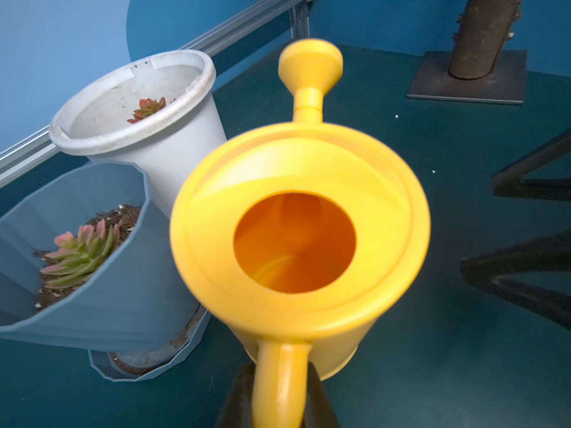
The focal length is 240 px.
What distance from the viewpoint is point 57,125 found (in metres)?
0.23

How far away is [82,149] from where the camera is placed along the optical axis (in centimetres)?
19.3

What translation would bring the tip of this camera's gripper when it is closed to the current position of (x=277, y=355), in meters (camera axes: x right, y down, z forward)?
(0.000, -0.022, -0.030)

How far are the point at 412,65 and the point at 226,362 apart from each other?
52.5 centimetres

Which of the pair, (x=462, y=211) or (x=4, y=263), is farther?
(x=462, y=211)

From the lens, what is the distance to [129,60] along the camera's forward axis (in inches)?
16.96

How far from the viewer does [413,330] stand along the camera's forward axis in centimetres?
20.2

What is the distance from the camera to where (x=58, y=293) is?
173 millimetres

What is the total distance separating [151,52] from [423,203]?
0.54 meters

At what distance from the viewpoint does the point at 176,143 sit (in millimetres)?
220

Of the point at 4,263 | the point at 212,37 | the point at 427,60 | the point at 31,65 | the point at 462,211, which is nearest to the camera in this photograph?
the point at 4,263

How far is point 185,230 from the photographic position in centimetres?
8.1

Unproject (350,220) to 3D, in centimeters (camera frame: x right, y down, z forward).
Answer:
(2.3, 0.3, 8.4)

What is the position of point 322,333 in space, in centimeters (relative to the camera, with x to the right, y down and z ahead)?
(1.0, 3.0, 6.1)

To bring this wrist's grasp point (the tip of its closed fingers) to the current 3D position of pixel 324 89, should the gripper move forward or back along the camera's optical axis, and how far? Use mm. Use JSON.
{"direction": "forward", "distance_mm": 52}

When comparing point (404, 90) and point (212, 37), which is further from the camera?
point (212, 37)

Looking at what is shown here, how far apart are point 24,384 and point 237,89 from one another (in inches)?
20.44

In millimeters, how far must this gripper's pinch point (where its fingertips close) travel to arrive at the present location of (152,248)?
119

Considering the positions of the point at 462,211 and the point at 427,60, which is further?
the point at 427,60

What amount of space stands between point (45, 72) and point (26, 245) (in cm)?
31.8

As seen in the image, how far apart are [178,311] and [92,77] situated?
1.378 ft

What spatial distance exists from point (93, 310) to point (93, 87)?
0.25 meters

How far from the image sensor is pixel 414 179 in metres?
0.09

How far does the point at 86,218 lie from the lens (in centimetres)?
22.3

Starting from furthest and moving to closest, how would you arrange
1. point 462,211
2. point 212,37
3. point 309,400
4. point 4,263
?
point 212,37, point 462,211, point 4,263, point 309,400

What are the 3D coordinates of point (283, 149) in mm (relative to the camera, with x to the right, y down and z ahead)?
(-1, -24, 101)

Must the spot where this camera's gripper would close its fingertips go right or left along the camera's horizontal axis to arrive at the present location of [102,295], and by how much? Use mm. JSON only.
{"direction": "left", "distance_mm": 107}
